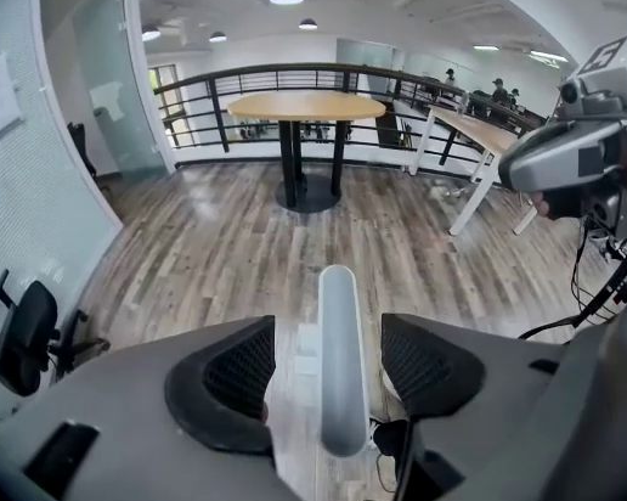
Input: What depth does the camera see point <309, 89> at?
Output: 1.39 m or so.
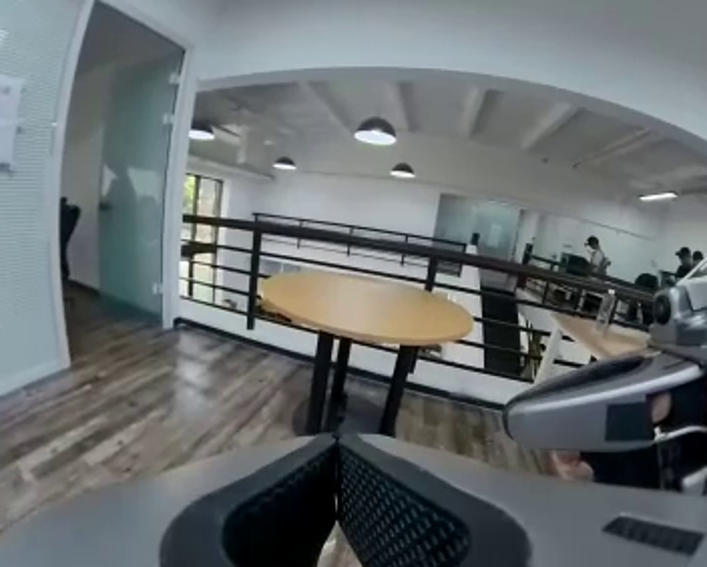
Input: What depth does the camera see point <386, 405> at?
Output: 1.47 m or so.
